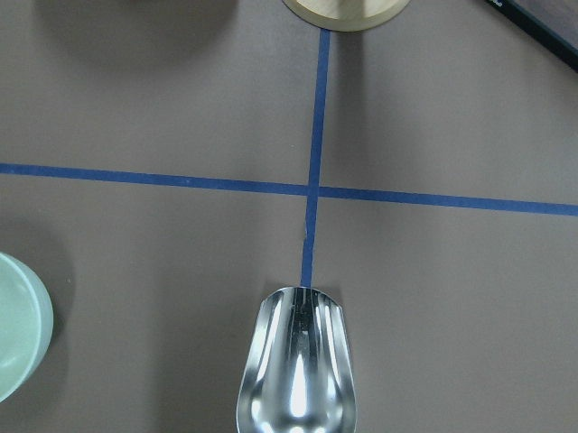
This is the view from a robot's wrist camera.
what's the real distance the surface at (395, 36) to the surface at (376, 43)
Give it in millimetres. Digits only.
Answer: 20
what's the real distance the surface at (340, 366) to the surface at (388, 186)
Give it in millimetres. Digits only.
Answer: 169
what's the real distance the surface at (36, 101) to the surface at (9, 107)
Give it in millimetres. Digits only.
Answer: 28
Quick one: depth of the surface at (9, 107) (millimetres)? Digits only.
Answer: 407
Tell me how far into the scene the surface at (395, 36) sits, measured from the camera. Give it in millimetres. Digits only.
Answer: 404
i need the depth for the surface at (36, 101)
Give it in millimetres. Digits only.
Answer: 406
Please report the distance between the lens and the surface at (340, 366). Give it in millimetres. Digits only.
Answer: 360
